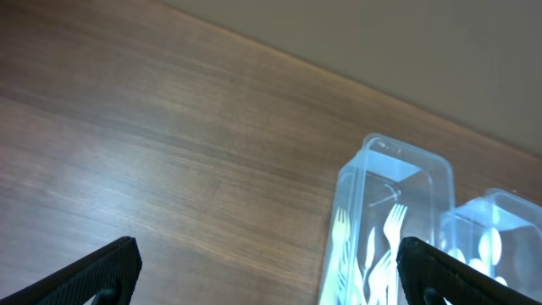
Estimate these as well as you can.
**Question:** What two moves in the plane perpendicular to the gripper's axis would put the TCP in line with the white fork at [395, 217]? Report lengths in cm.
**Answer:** It's 19.7 centimetres to the right and 21.0 centimetres down.

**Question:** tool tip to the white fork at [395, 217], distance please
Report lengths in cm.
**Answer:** Around 39.8 centimetres to the white fork at [395, 217].

